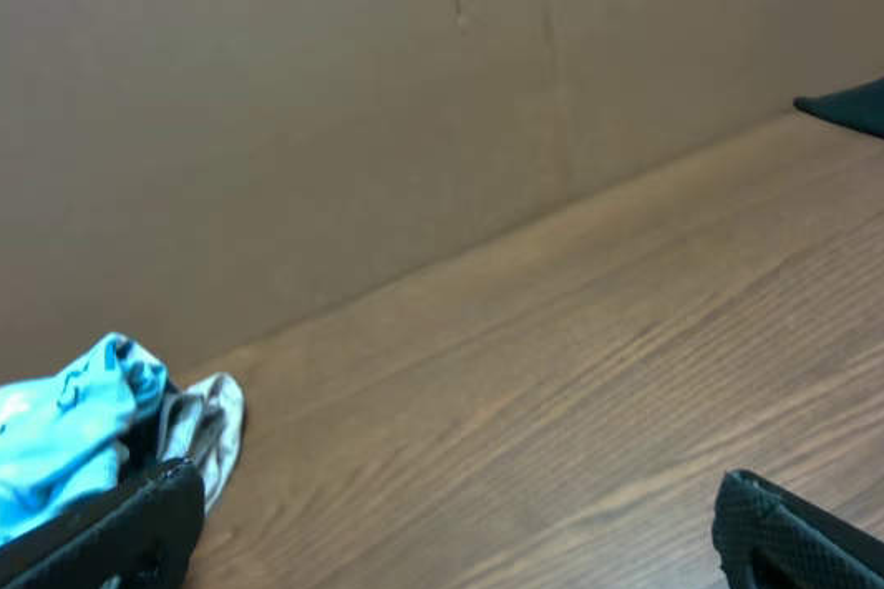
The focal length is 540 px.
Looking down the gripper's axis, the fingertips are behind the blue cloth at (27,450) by 16 centimetres.
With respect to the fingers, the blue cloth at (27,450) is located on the left.
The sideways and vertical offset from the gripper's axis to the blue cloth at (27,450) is 24 centimetres to the left and 13 centimetres down.
